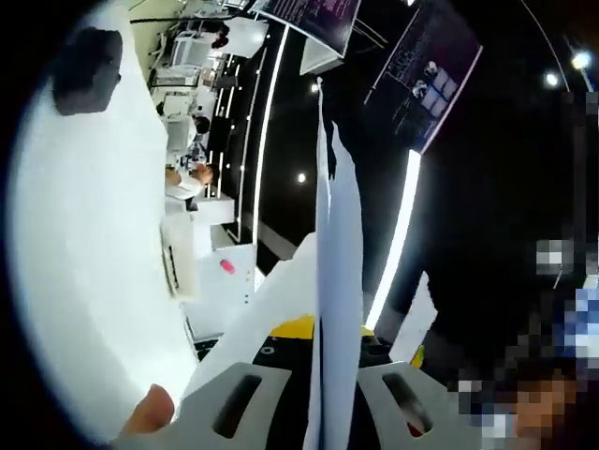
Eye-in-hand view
[request] The point at [468, 168] — depth in meters?
[reply] 1.45
[request] Nearer to camera: the point at [195, 286], or the point at [292, 241]?
[reply] point at [195, 286]
[request] What's the distance from my viewpoint to the point at [294, 213] in meters?
[reply] 3.57
[request] Give an estimate of the distance between the point at [195, 286] and the point at [274, 159]. Report lengths in meters.
[reply] 3.52
[request] In this picture, how far from the camera is the point at [274, 159] in meters?
[reply] 3.87
[request] what depth is the point at [442, 225] at
Report lengths in meters.
[reply] 1.74
[request] Distance of the point at [459, 251] from the lens in meters?
[reply] 1.61
